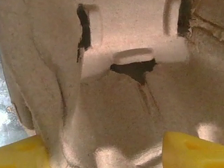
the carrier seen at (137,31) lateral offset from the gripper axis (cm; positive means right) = 1.4
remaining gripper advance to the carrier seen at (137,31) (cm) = 6.0
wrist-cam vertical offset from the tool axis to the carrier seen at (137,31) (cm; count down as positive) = -1.8
